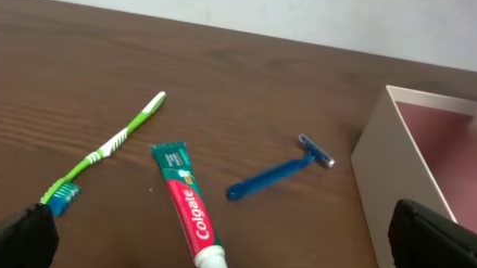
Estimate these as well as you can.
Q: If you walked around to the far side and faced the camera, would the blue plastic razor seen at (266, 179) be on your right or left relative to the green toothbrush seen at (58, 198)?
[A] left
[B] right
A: A
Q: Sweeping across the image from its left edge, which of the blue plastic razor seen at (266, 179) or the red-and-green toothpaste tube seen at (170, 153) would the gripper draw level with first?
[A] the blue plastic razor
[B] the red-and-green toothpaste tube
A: B
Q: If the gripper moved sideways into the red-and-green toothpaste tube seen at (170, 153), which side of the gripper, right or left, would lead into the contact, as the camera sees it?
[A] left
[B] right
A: A
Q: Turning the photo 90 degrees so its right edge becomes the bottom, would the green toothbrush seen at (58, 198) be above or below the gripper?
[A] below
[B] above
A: B
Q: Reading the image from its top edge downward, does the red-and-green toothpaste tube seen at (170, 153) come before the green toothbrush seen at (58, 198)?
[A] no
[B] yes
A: B
